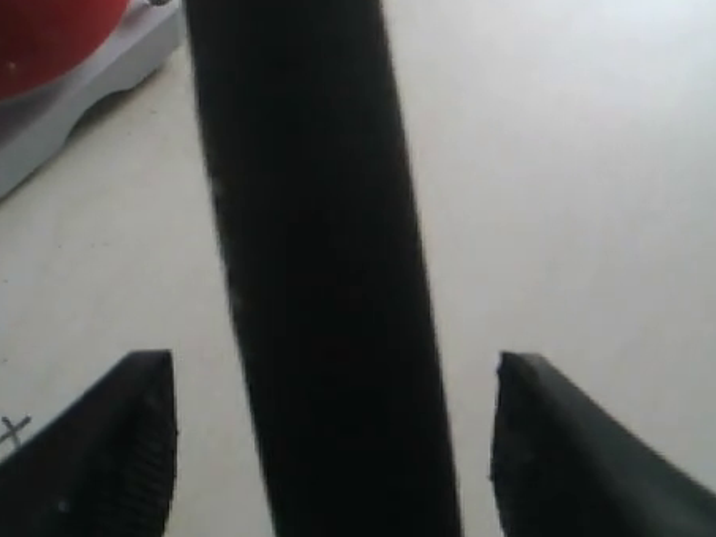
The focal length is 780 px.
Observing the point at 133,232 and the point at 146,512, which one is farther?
the point at 133,232

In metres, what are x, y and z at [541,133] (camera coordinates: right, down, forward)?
(0.063, -0.046, 0.266)

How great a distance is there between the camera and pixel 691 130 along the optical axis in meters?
0.280

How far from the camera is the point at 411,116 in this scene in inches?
10.14

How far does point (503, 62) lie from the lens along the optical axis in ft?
0.895

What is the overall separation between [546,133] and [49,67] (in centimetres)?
16.1

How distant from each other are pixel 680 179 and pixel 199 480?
186 millimetres

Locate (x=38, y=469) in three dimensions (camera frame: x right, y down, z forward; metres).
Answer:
(-0.033, 0.021, 0.082)

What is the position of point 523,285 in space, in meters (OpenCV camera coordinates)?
(0.052, 0.005, 0.246)

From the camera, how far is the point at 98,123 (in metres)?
0.234

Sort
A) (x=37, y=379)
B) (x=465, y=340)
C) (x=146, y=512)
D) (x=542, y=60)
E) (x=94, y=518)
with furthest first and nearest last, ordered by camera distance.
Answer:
1. (x=542, y=60)
2. (x=465, y=340)
3. (x=37, y=379)
4. (x=146, y=512)
5. (x=94, y=518)

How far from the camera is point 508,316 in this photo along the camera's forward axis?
0.792 feet

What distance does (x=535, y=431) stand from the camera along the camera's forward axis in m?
0.099

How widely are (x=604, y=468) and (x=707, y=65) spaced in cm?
24.9

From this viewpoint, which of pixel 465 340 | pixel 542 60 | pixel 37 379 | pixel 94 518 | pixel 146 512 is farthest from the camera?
pixel 542 60

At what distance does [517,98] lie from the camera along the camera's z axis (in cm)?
26.9

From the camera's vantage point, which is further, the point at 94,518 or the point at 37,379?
the point at 37,379

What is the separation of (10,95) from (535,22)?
0.184m

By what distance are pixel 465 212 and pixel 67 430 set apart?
0.177 m

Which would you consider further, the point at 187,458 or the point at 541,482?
the point at 187,458

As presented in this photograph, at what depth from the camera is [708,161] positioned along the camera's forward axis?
277 mm

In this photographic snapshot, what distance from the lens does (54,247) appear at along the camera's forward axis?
0.719 feet

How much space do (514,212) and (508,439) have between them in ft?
0.500
